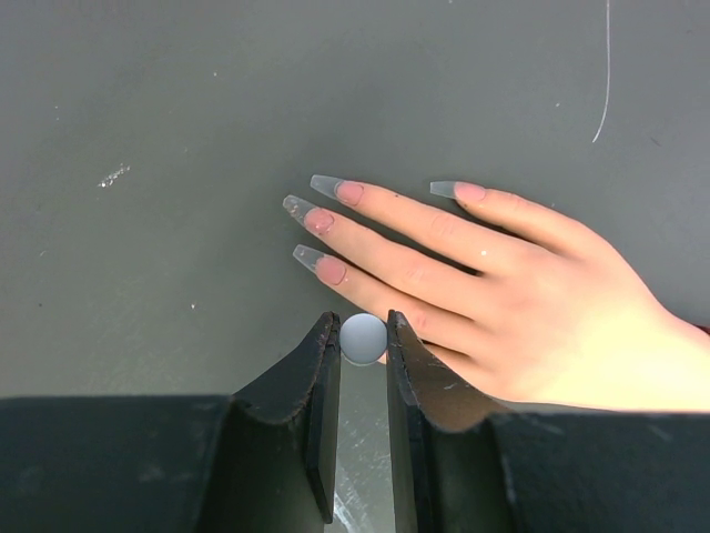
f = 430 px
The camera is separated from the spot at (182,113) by 175 millimetres.
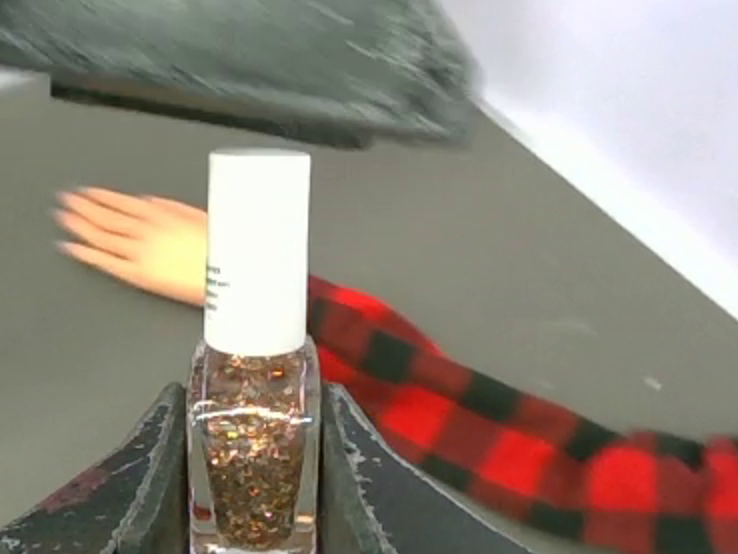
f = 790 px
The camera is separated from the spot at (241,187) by 114 millimetres.
